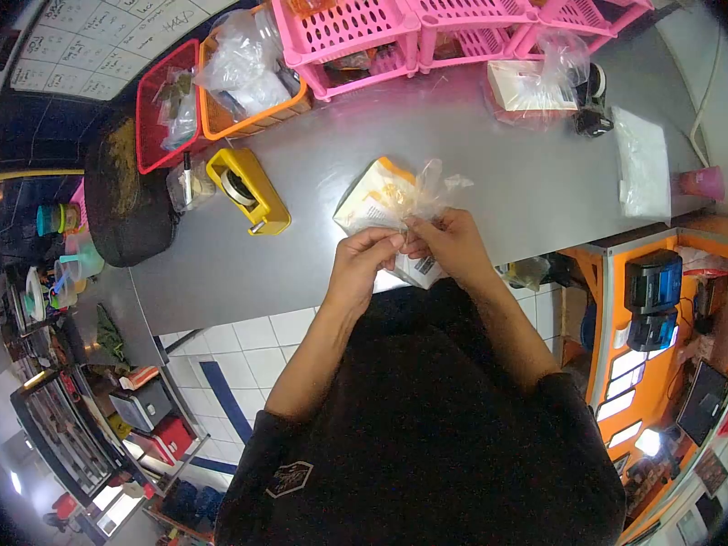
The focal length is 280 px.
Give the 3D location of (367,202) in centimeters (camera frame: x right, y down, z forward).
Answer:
(0.5, -9.8, 38.3)

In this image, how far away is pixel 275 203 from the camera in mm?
537

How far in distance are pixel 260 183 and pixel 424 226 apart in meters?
0.366

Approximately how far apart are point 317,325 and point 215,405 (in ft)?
6.971

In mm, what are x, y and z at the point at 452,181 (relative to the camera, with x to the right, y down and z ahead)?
(103, -107, 303)

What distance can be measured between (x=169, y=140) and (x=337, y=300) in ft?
1.857

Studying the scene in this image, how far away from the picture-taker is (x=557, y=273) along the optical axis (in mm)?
942

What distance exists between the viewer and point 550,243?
0.520 m

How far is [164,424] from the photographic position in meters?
1.673

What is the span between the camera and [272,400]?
1.205 ft

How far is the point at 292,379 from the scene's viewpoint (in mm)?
360

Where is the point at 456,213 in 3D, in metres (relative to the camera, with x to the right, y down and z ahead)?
(0.111, -0.072, 0.320)

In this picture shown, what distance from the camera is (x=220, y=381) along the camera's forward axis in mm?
1779

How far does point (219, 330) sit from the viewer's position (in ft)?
5.388

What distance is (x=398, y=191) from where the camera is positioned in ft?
1.191

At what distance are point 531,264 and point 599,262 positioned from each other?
494 millimetres
